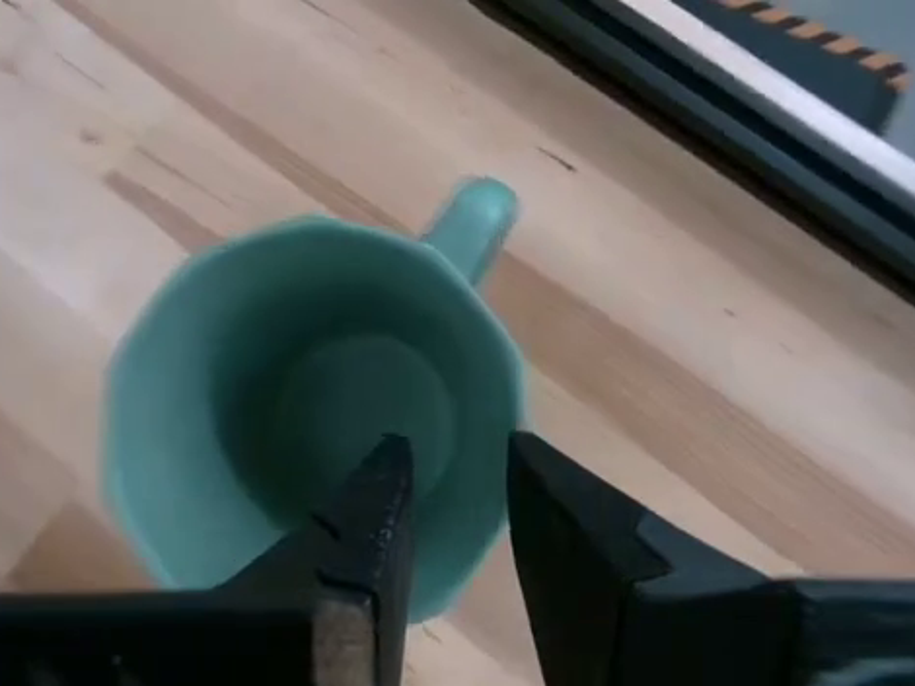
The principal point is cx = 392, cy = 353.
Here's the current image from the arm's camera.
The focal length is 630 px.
Prompt: Suppose the fingertips of the gripper sit at the origin. Along the camera axes, x right, y down, z forward, where is the teal green mug, in cm?
Response: [-3.3, -2.1, 5.9]

Prompt: how far is the handle from the camera along each axis (x right, y down, z forward)? give three numbers in cm.
Response: [1.5, -2.7, 14.7]

